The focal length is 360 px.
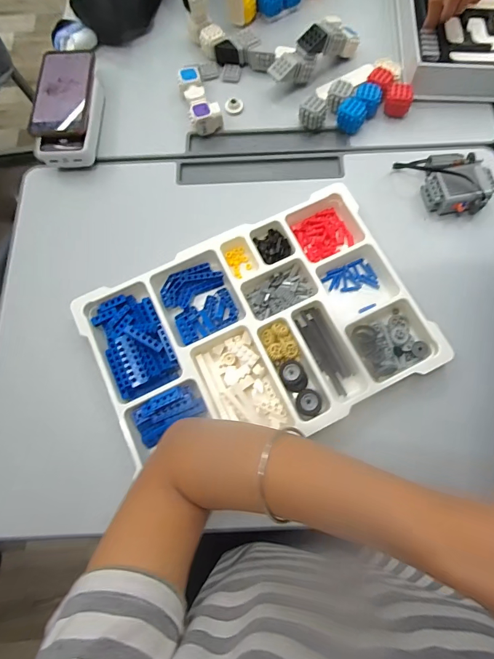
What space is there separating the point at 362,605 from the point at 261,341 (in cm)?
26.4

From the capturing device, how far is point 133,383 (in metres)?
0.425

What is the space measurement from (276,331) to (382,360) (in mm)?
132

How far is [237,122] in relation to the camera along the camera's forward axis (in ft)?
1.814

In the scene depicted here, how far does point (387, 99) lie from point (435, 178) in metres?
0.153

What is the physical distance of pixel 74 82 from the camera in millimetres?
538

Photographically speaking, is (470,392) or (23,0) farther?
(23,0)

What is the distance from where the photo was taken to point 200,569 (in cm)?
25.0

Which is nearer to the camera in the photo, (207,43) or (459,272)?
(459,272)

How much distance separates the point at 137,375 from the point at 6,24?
6.093 feet

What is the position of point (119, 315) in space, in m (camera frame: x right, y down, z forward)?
(-0.153, -0.017, 0.460)

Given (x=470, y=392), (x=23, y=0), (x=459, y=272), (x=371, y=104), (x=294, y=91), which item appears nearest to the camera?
(x=470, y=392)

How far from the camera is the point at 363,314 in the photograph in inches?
17.24

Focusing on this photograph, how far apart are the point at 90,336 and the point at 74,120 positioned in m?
0.303

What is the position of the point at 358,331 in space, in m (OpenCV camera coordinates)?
(0.139, 0.004, 0.437)

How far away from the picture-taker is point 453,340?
0.439 meters

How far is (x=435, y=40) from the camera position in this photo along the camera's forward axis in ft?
1.667

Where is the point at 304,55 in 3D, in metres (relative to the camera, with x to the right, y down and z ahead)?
(0.087, -0.399, 0.525)

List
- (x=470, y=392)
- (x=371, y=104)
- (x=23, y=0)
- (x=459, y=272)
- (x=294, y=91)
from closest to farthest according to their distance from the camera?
(x=470, y=392), (x=459, y=272), (x=371, y=104), (x=294, y=91), (x=23, y=0)

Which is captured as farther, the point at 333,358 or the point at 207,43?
the point at 207,43

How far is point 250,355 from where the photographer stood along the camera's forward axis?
1.426 feet

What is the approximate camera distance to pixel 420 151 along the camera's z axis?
0.505 metres

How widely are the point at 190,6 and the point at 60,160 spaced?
30.2 centimetres
